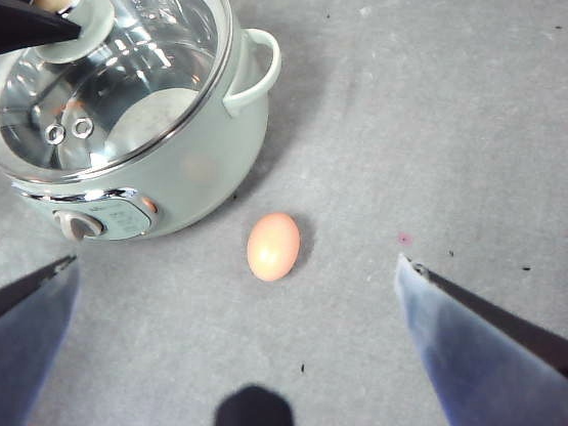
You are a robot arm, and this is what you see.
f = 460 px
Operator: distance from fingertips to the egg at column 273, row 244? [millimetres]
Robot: 241mm away.
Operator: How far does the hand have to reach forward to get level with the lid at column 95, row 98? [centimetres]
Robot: Something like 35.4cm.
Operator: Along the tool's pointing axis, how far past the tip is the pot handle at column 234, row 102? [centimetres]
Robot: Around 23.0cm to go.
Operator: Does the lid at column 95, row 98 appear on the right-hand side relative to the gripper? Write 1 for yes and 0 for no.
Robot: 0
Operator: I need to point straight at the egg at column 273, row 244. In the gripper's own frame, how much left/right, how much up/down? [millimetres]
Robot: You'd move 21mm to the right and 112mm down.
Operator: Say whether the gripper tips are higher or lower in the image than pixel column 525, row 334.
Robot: In the image, the gripper tips appear higher than pixel column 525, row 334.
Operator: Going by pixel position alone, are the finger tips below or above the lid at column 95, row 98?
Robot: In the shot, the finger tips are below the lid at column 95, row 98.
